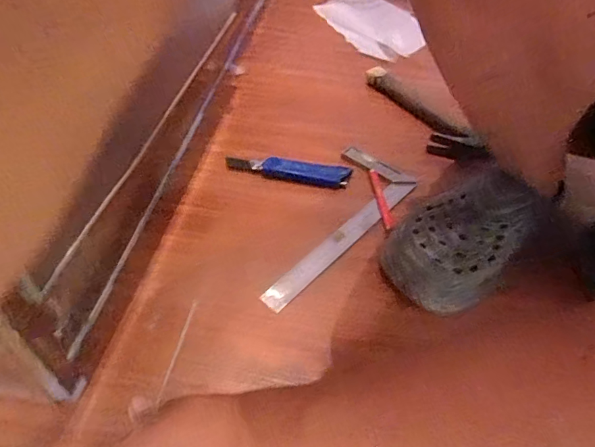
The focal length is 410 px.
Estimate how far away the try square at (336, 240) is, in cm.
53.9
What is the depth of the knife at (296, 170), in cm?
59.4
